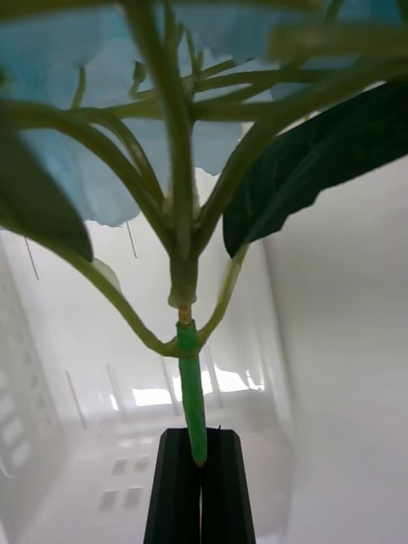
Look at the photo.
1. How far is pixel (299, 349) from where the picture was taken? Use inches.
roughly 13.9 in
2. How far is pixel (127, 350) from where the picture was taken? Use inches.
roughly 14.1 in
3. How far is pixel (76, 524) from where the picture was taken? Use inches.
roughly 11.6 in
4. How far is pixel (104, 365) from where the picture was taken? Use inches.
roughly 14.3 in
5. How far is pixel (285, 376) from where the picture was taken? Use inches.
roughly 14.2 in
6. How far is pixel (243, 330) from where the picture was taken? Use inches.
roughly 13.6 in
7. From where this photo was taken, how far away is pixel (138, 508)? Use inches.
roughly 11.8 in
